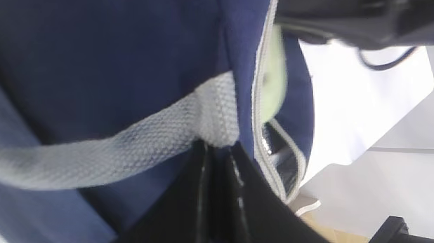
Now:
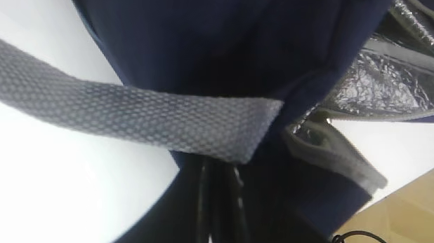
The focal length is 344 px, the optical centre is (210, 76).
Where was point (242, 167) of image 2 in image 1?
on the gripper
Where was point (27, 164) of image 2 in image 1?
out of view
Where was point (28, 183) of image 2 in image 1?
out of view
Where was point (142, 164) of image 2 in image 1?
out of view
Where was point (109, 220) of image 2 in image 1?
out of view
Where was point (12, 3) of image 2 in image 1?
out of view
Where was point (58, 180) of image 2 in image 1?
out of view
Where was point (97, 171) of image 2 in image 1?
out of view
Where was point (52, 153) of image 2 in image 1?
out of view
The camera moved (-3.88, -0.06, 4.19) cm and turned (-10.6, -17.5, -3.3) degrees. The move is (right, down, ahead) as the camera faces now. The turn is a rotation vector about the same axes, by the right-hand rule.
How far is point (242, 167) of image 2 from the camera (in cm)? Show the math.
In image 1: it moves with the camera, so can't triangulate
Depth ≈ 9.7 cm
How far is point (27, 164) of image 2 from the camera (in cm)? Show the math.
In image 1: out of view, so can't triangulate
Depth ≈ 21.6 cm
